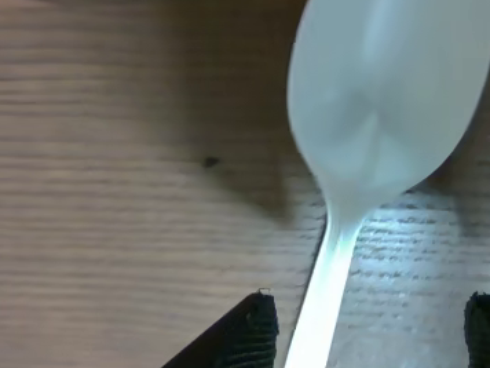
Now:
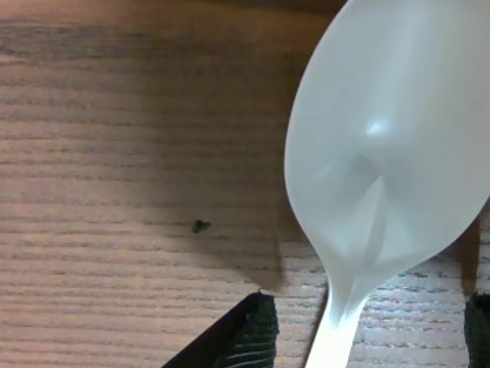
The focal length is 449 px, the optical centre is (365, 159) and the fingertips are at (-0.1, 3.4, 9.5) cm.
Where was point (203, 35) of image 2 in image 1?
out of view
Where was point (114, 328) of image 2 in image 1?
[130, 262]
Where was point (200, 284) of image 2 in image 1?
[210, 217]
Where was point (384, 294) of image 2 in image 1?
[377, 225]
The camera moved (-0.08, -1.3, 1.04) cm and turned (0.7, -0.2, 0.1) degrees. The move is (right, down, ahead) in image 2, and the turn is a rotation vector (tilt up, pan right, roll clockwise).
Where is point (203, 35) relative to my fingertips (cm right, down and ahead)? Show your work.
Match in image 1: out of view, so can't triangulate
Depth ~ 8.4 cm
Right of the camera = (x - centre x) * depth / focal length = (203 - 365) * 8.4 / 449 = -3.0 cm
Down from the camera = (y - centre y) * depth / focal length = (35 - 159) * 8.4 / 449 = -2.3 cm
From the fingertips = (right, down, depth) - fingertips = (-3.0, -2.3, 8.4) - (-0.1, 3.4, 9.5) = (-2.9, -5.7, -1.1) cm
Is that point where the fingertips would close? no
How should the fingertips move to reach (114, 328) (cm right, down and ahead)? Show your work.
Match in image 1: (130, 262)
Lens distortion: small
Corrected for the turn = (130, 262) rotated by (-0.7, 0.2, -0.1) degrees = (132, 268)
Shift in y = 268 - 328 = -60 px
Pixels from centre = 268 - 159 = 109 px
Depth = (focal length * move down - pixels from centre * move ahead) / shift = (449 * (-1.3) - 109 * 1.04) / (-60) = (-583.7 - 113.36) / (-60) = -697.06 / (-60) = 11.6 cm
Right of the camera = (x - centre x) * depth / focal length = (114 - 365) * 11.6 / 449 = -6.5 cm
Down from the camera = (y - centre y) * depth / focal length = (328 - 159) * 11.6 / 449 = 4.4 cm
From the fingertips = (right, down, depth) - fingertips = (-6.5, 4.4, 11.6) - (-0.1, 3.4, 9.5) = (-6.4, 1.0, 2.1) cm
Is that point where the fingertips would close? no
